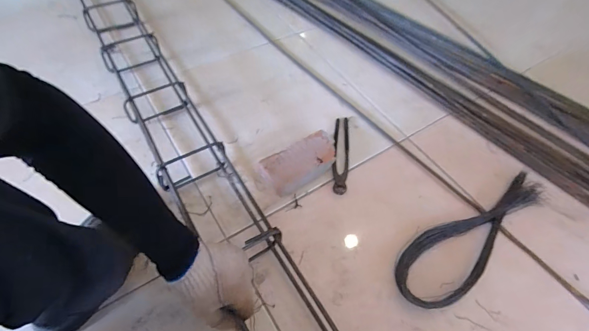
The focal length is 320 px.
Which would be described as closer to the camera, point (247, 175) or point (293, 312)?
point (293, 312)

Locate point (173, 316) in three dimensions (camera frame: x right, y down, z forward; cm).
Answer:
(-20.6, 25.8, 53.9)

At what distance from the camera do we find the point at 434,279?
591 millimetres

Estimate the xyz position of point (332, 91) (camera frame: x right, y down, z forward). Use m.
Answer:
(0.106, -0.205, 0.877)

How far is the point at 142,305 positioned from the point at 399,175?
58.2 centimetres

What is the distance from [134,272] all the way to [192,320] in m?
0.136

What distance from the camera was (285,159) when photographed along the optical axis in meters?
0.690

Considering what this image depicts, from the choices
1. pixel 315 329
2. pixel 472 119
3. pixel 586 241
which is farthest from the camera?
pixel 472 119

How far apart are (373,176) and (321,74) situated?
35.5cm

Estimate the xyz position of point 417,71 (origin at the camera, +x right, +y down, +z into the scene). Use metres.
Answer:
(0.356, -0.273, 0.919)

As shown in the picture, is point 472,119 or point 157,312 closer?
point 157,312

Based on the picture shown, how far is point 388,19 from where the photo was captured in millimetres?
1002

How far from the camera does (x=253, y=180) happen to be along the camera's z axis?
70.1 cm

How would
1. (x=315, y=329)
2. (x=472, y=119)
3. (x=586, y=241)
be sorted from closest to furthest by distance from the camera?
(x=315, y=329) → (x=586, y=241) → (x=472, y=119)

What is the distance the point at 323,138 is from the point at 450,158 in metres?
0.321

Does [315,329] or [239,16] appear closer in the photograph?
[315,329]

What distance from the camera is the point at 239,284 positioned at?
0.454 meters

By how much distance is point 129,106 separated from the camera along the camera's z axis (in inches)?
28.94

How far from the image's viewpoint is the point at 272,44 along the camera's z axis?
0.994m

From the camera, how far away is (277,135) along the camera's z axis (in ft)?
2.544

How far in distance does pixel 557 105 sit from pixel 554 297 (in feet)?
1.702

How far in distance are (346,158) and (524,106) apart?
0.537 metres

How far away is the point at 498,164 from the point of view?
0.765 metres
